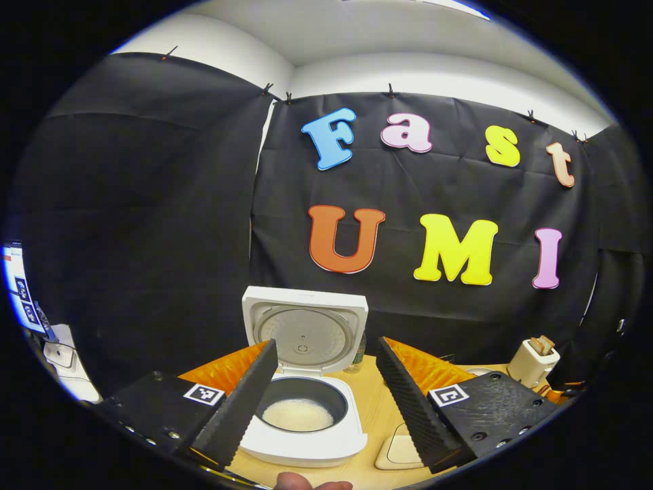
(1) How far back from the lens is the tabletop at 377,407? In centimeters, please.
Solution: 39.3 cm
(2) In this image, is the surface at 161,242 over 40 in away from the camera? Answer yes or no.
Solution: no
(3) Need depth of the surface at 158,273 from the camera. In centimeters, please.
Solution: 58.6 cm
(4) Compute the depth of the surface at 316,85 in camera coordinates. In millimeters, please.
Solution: 867 mm
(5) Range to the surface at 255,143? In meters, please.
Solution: 0.858 m
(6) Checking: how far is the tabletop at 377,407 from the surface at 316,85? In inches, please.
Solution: 60.5 in
